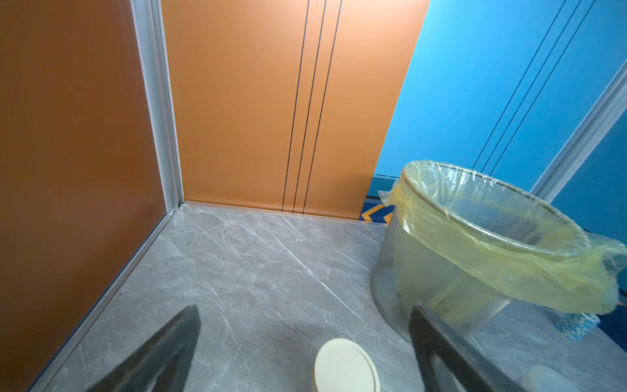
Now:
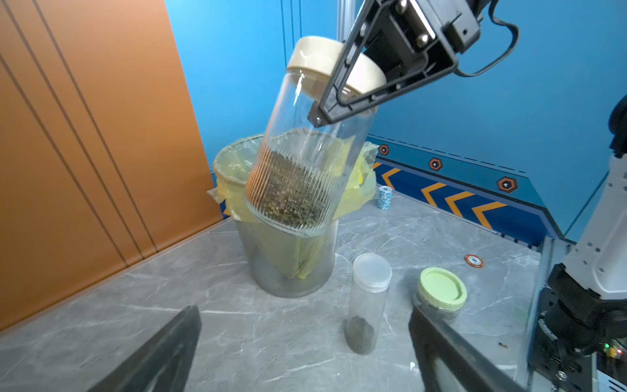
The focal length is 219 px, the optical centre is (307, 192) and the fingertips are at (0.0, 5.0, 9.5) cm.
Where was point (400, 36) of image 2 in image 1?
out of view
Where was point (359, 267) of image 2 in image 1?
[538, 380]
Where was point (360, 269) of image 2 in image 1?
[538, 384]
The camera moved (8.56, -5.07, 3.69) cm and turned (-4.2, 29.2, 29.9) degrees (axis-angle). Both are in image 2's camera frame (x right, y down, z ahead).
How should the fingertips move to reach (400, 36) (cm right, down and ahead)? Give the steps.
Match in image 1: out of view, so can't triangulate
Estimated depth ≈ 13.5 cm
Right of the camera ≈ 5.8 cm
Down from the camera ≈ -9.0 cm
Offset = (right, down, depth) − fingertips = (5.8, -9.0, 13.5) − (0.0, 5.0, 9.5) = (5.8, -14.0, 4.0) cm
Between the fingers? no
